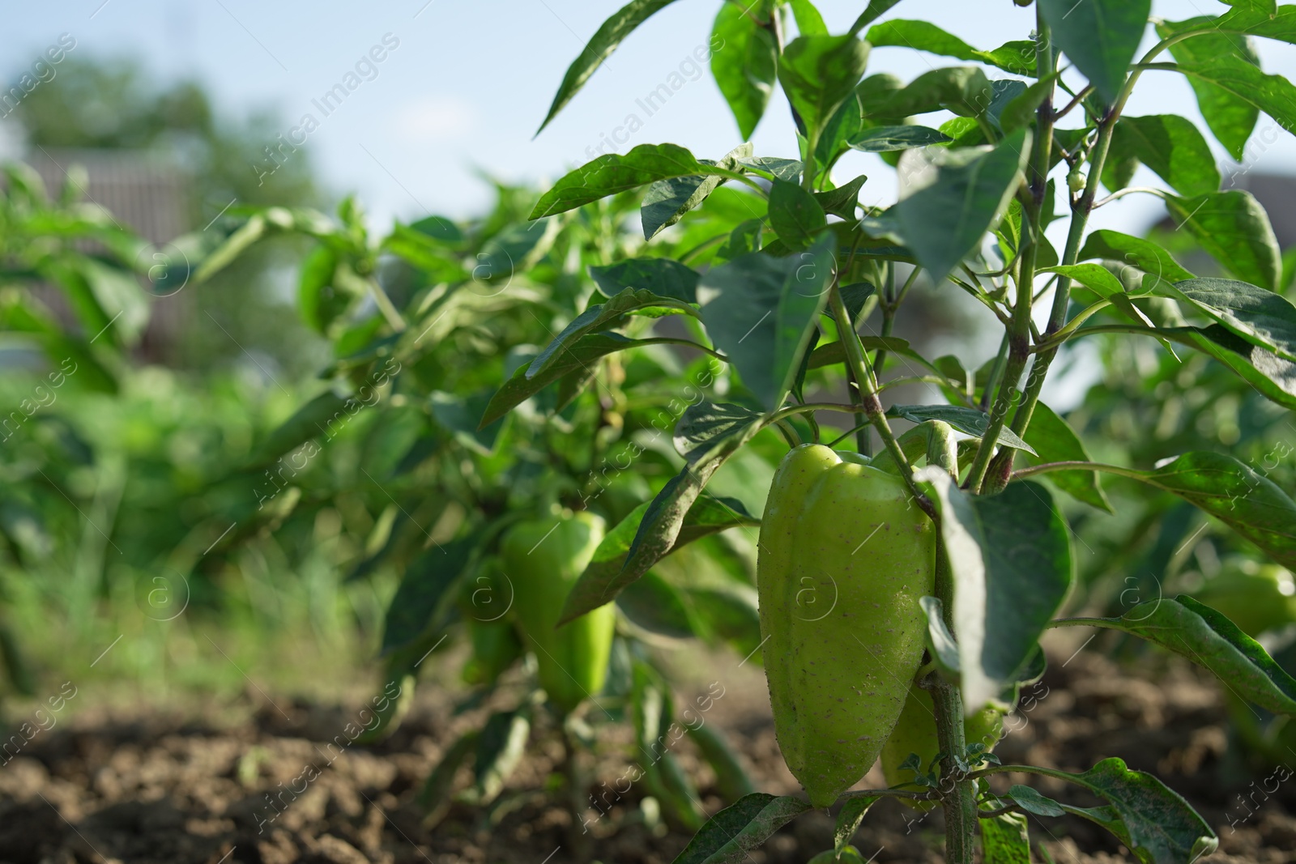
> How long is it, the ripening bell pepper at pixel 840,613 in centimeters? A rough figure will do. Don't use digits.
Twelve centimetres
> Camera-to-ripening bell pepper at pixel 840,613 range in centimeters? A rough figure will do. Don't use digits.
Forty-six centimetres
> What's the minimum gripper opening that fits around the ripening bell pepper at pixel 840,613 in centimeters? A rough figure will do. Don't use digits.
Six centimetres
